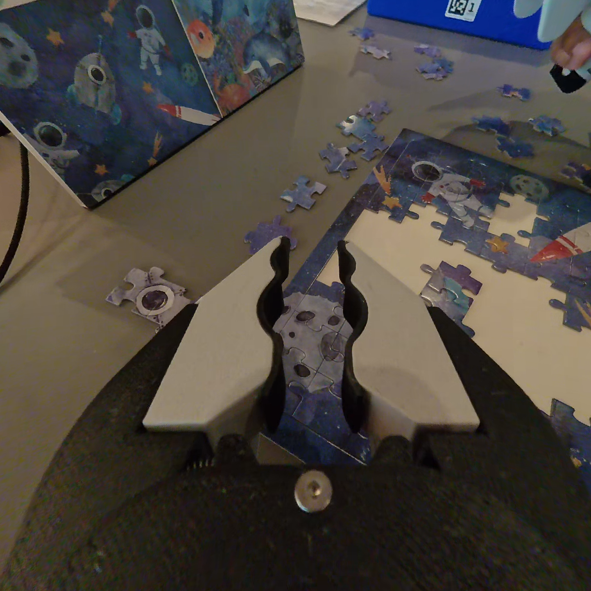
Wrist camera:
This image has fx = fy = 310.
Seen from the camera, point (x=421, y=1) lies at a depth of 16.0 inches.
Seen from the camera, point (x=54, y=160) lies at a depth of 8.6 inches.
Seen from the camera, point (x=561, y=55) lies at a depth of 9.3 inches.
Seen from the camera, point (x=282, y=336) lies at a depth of 7.7 inches.
